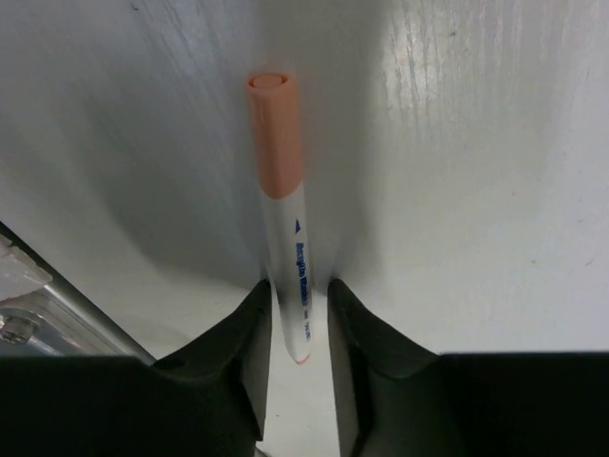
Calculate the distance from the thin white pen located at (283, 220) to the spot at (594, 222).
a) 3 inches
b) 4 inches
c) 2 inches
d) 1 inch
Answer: b) 4 inches
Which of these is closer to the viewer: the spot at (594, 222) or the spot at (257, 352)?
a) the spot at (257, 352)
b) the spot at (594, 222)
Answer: a) the spot at (257, 352)
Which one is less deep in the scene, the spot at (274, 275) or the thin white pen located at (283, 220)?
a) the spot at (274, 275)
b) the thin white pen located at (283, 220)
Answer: b) the thin white pen located at (283, 220)
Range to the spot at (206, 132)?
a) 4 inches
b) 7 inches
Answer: a) 4 inches
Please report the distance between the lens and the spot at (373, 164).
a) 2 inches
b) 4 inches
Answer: b) 4 inches
